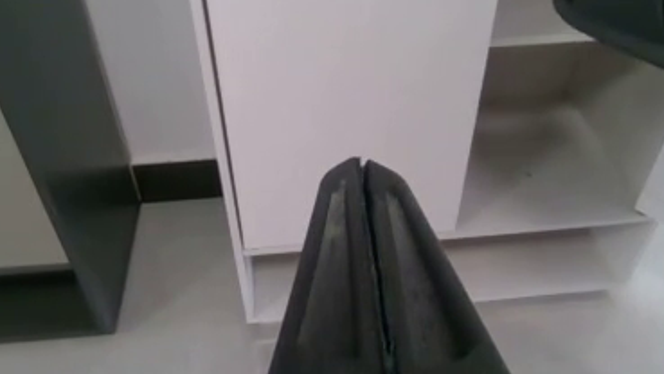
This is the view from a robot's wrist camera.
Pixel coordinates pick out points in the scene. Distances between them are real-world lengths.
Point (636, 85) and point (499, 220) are 208 mm apart.
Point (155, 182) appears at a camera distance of 838 mm.
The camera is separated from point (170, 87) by 762 mm.
